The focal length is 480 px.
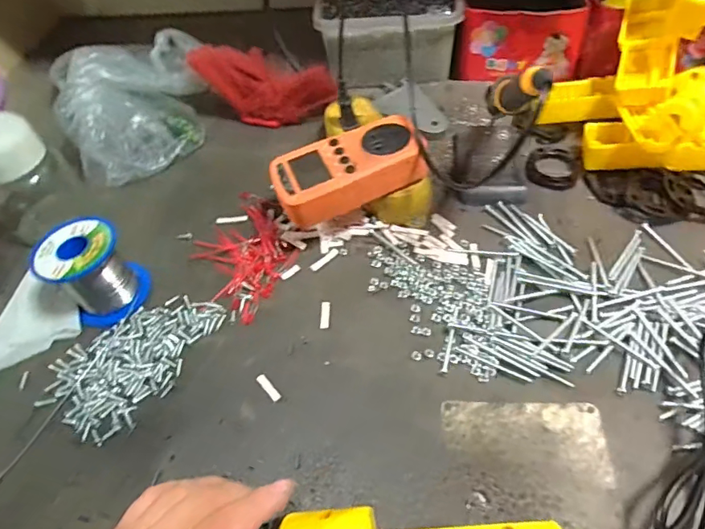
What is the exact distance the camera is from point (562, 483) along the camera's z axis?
0.961 feet

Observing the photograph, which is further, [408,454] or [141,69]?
[141,69]

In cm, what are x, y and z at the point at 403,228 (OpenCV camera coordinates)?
(4.5, -3.2, 43.0)

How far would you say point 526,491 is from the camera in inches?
11.40

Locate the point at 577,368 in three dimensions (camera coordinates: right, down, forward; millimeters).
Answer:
(157, 73, 338)

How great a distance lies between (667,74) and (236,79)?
42.3 cm

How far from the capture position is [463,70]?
1.870 ft

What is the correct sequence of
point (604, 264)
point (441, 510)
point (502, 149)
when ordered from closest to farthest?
point (441, 510)
point (604, 264)
point (502, 149)

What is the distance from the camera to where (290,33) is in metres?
0.664

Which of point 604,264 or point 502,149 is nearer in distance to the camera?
point 604,264

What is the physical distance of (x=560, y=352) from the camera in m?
0.344

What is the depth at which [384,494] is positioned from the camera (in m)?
0.300

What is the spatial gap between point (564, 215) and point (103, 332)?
1.323 feet

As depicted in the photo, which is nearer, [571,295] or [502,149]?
[571,295]

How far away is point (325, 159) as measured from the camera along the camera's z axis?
403mm

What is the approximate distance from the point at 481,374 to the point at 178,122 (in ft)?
1.302

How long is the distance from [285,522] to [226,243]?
0.809ft

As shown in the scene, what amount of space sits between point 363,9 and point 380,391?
18.93 inches

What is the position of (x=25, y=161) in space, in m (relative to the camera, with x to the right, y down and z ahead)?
(-0.275, -0.087, 0.407)

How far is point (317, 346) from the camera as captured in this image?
37.1 centimetres

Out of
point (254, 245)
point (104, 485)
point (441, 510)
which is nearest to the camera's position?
point (441, 510)

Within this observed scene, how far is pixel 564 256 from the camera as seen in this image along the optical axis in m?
0.399

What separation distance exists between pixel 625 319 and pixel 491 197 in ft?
0.506
